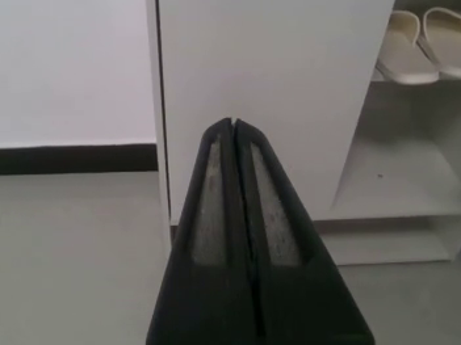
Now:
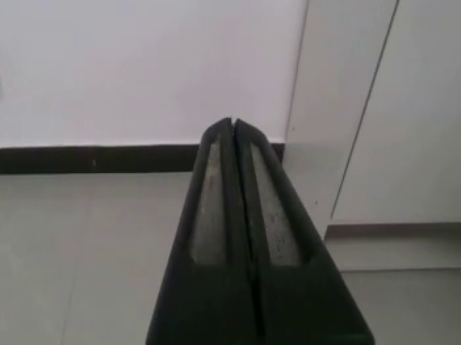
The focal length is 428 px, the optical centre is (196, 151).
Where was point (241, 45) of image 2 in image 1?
[95, 46]
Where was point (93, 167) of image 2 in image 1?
out of view
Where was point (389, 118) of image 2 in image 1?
[182, 115]
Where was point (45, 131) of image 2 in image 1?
out of view
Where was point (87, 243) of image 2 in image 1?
out of view
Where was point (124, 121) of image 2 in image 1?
out of view
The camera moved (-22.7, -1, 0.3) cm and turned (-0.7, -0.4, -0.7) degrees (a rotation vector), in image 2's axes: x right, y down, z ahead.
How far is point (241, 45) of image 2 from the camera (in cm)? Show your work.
Match in image 1: (95, 46)
Lens distortion: small
With the camera's turn undone = (95, 46) rotated by (0.7, 0.4, 0.7) degrees = (99, 39)
Shift in x = 99 − 241 = -142 px
Pixels from centre = 99 − 196 = -97 px
Depth = (focal length × move right − pixels from centre × move ahead) ÷ shift = (428 × (-22.7) − (-97) × 0.3) ÷ (-142) = (-9715.6 − (-29.1)) ÷ (-142) = -9686.5 ÷ (-142) = 68.2 cm
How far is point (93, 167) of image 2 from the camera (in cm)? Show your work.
Match in image 1: out of view, so can't triangulate
Estimated depth ≈ 80.2 cm
